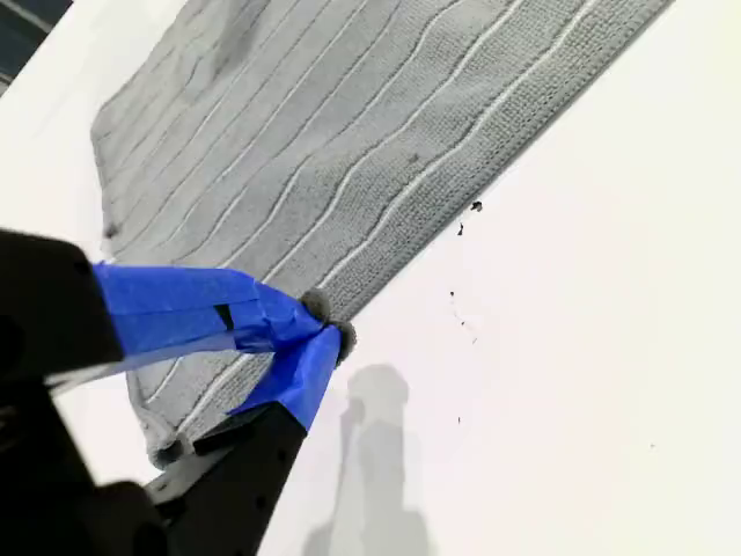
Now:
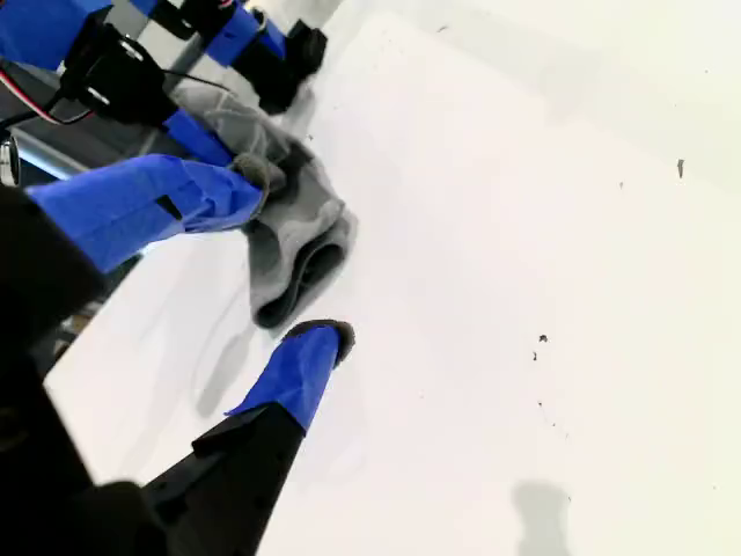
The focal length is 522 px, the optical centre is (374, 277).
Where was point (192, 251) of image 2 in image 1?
[89, 47]
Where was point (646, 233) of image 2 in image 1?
[637, 69]
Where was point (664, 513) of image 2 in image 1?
[557, 460]
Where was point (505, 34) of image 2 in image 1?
out of view
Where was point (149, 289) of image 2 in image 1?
[41, 89]
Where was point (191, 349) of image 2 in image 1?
[71, 167]
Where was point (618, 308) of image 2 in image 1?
[570, 175]
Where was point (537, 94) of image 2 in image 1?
out of view
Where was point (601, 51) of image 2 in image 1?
out of view
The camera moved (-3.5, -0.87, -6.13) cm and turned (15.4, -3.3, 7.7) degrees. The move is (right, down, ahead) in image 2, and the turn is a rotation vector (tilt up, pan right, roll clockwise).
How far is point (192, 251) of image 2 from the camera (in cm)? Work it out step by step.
In image 1: (89, 47)
Lens distortion: small
Corrected for the turn = (89, 47) rotated by (-15.4, 3.3, -7.7) degrees = (127, 237)
Disparity in x = 127 - 192 = -65 px
Pixels from centre = 127 - 374 = -247 px
Depth = (focal length · move right - pixels from centre · move ahead) / disparity = (522 · (-3.5) - (-247) · (-6.13)) / (-65) = (-1827 - 1514.11) / (-65) = -3341.11 / (-65) = 51.4 cm
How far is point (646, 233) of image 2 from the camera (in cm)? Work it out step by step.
In image 1: (637, 69)
Lens distortion: small
Corrected for the turn = (637, 69) rotated by (-15.4, 3.3, -7.7) degrees = (634, 182)
Disparity in y = 182 - 233 = -51 px
Pixels from centre = 182 - 277 = -95 px
Depth = (focal length · move down - pixels from centre · move ahead) / disparity = (522 · (-0.87) - (-95) · (-6.13)) / (-51) = (-454.14 - 582.35) / (-51) = -1036.49 / (-51) = 20.3 cm
